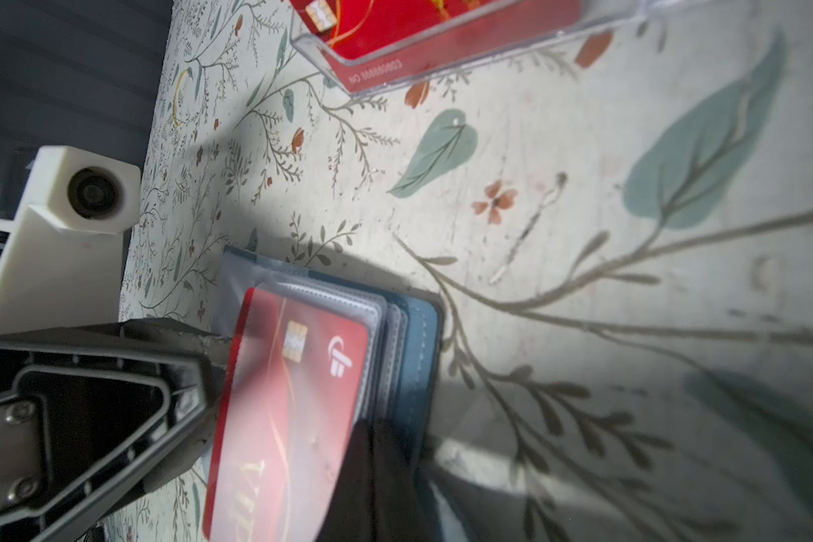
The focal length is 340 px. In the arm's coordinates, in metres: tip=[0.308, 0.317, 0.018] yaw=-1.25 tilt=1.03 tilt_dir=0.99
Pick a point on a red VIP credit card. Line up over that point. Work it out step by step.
Red VIP credit card: pixel (297, 358)
Where the gripper would land: (395, 434)
Gap right in the picture ≈ -0.024 m
Gap up in the picture ≈ 0.021 m
Picture right, in the arm's axes = (cos(yaw), sin(yaw)) = (cos(-1.25), sin(-1.25)) = (0.315, -0.949)
Picture up, in the arm's axes = (-sin(yaw), cos(yaw)) = (0.949, 0.315)
Move = gap right × picture right + gap up × picture up = -0.024 × (0.315, -0.949) + 0.021 × (0.949, 0.315) = (0.012, 0.029) m
New position = tip + move = (0.308, 0.317) + (0.012, 0.029) = (0.320, 0.346) m
Length of the move = √(0.012² + 0.029²) = 0.031 m
Lined up before moving (within 0.02 m)? 0.031 ≥ 0.02, so no
